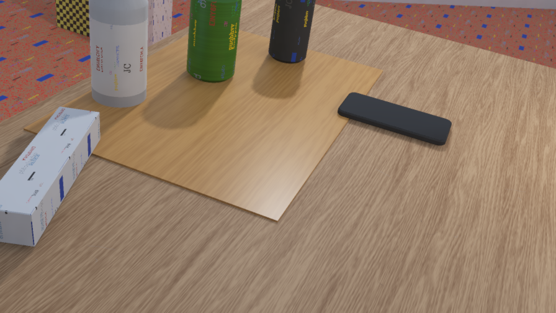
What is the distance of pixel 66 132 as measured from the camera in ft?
2.056

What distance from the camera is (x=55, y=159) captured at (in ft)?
1.913

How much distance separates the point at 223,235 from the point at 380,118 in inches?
12.85

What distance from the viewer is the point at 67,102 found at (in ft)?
2.488

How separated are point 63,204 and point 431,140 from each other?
0.462m

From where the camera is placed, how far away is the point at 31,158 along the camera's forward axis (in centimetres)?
58.0

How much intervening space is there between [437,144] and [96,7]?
0.458 m

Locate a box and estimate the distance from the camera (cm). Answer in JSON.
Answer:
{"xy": [45, 174], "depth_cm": 56.1}

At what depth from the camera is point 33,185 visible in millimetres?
544

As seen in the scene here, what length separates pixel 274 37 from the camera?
936mm

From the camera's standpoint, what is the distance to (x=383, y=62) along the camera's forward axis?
1017 millimetres

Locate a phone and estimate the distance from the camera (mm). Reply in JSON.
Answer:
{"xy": [396, 118], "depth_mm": 822}

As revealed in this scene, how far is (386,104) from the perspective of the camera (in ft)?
2.808

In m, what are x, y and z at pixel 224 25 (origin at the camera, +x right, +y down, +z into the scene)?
(-0.072, -0.176, 0.809)

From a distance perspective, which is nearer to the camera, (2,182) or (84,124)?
(2,182)

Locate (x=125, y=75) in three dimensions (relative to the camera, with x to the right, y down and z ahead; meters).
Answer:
(-0.188, -0.100, 0.739)

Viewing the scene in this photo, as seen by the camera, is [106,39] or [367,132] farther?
[367,132]

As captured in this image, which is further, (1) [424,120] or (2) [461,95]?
(2) [461,95]

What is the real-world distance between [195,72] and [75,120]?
0.778ft
